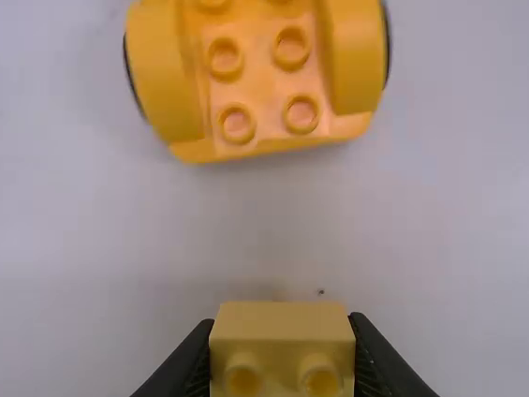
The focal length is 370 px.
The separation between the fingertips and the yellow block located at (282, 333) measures 16 millimeters.
